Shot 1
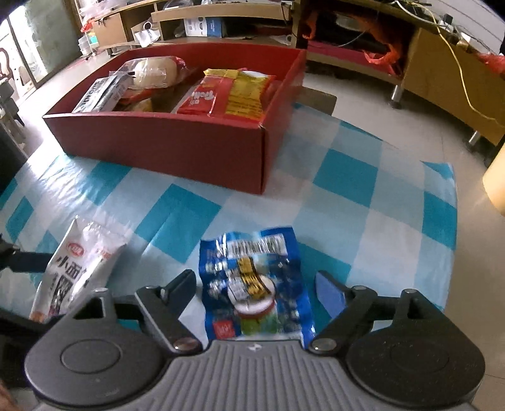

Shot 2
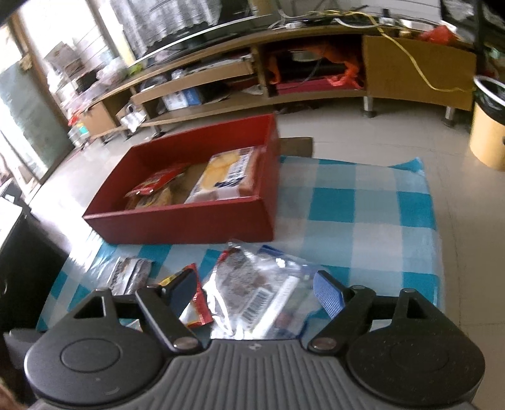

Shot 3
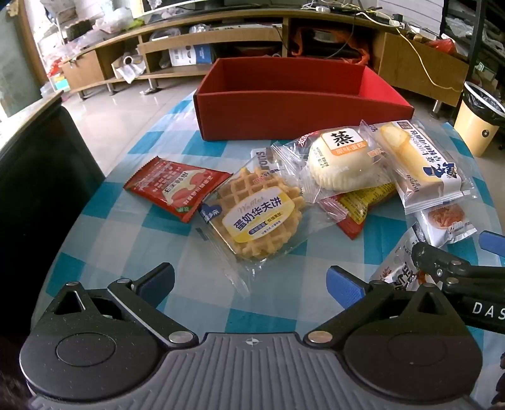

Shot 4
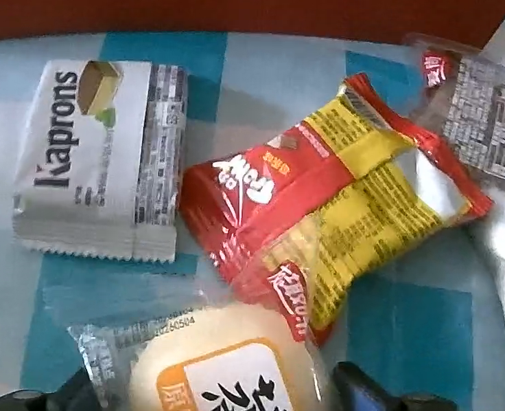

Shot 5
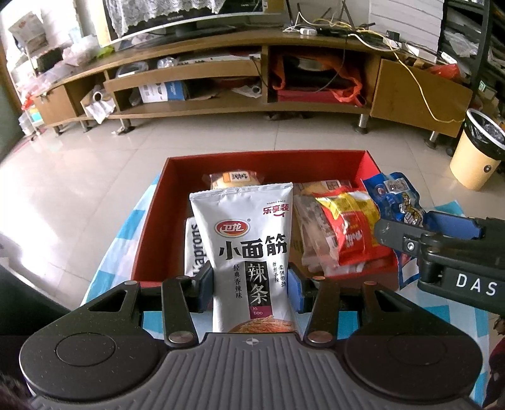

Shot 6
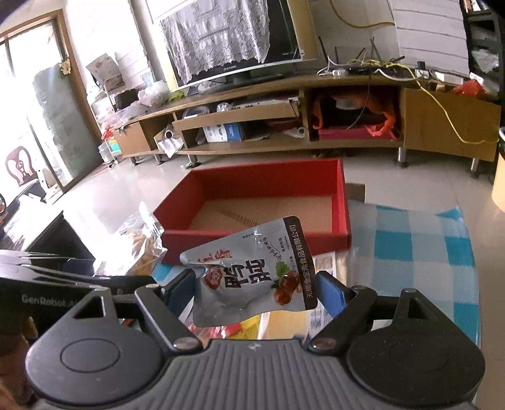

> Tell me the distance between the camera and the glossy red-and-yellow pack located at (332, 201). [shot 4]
I'd say 6.5 inches.
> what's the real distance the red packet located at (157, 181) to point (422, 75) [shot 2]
It comes to 30.7 inches.
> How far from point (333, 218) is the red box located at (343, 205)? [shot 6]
Close to 3.0 inches.
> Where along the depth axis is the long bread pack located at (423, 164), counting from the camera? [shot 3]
Looks like 7.3 inches.
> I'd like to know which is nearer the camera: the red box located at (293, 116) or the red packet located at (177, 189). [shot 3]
The red packet, I think.
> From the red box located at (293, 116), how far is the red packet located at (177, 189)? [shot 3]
I get 6.3 inches.
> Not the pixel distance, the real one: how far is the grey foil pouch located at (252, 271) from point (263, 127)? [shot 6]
44.4 inches
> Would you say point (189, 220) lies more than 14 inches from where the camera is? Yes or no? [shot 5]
no
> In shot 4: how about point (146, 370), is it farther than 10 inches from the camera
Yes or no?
no
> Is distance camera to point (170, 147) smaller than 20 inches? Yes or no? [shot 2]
yes
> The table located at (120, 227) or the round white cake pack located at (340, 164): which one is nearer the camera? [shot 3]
The round white cake pack is the nearer one.
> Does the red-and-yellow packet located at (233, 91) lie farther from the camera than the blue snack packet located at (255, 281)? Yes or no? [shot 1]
yes
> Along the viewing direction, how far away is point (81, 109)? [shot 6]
Roughly 78.0 inches.
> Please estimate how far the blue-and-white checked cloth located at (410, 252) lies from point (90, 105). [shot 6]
Just about 99.4 inches.
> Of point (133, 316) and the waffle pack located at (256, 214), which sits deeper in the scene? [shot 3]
The waffle pack located at (256, 214) is more distant.
